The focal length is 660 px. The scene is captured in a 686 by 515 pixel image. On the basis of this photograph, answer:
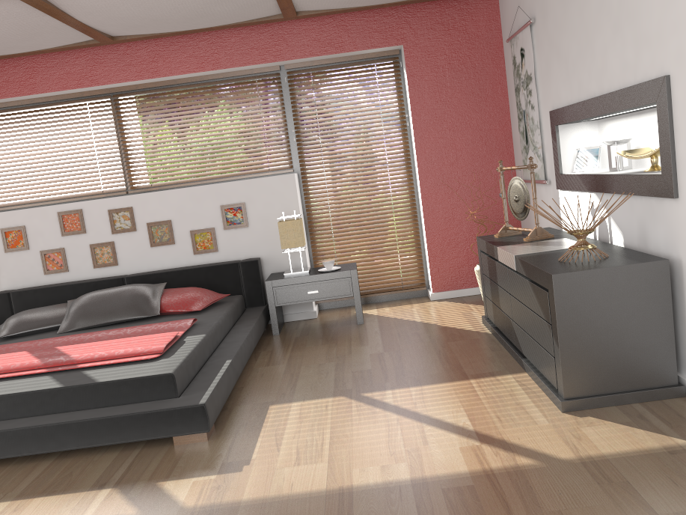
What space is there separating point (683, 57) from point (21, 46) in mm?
4309

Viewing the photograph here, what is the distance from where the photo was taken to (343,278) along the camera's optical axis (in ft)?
16.5

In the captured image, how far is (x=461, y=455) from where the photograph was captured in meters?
2.59

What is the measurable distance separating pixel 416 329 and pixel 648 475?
2.48 metres

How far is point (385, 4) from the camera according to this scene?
499 centimetres

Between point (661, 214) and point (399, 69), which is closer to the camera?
point (661, 214)

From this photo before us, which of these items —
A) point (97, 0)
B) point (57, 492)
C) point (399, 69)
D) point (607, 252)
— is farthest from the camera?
point (399, 69)

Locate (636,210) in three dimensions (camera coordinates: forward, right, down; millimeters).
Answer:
(3209, 1428, -228)

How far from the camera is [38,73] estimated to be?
537cm

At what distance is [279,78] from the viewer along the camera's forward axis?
18.2 feet

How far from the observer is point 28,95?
5.40 m

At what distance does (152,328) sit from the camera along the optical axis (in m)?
4.18

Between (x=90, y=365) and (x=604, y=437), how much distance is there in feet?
8.26

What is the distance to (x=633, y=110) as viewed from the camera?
3.44 metres

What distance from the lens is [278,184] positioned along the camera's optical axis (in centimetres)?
537

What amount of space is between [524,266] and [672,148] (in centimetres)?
86

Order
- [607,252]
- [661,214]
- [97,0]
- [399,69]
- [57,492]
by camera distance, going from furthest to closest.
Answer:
1. [399,69]
2. [97,0]
3. [607,252]
4. [661,214]
5. [57,492]

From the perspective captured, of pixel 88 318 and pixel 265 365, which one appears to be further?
pixel 88 318

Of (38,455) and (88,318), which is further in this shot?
(88,318)

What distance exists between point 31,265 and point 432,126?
136 inches

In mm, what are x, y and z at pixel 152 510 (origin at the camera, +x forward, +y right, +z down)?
(2491, -712, 945)

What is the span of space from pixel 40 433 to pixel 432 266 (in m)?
3.35

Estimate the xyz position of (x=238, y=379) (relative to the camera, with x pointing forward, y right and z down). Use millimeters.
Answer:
(4048, -637, 739)
